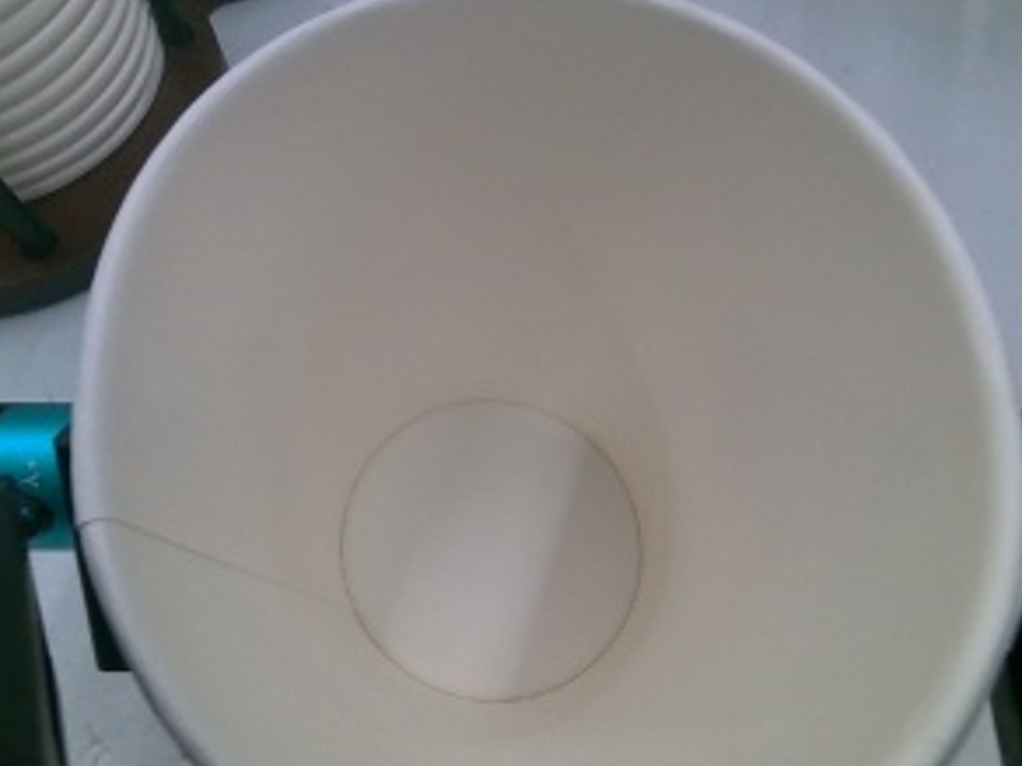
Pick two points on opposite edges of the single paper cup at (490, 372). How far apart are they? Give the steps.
True size ≈ 7.8 cm
Opposite edges: (82, 372), (1006, 372)
Apparent size = 1006 - 82 = 924 px
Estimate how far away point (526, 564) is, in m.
0.12
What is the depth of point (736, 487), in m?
0.09
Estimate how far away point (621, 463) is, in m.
0.12
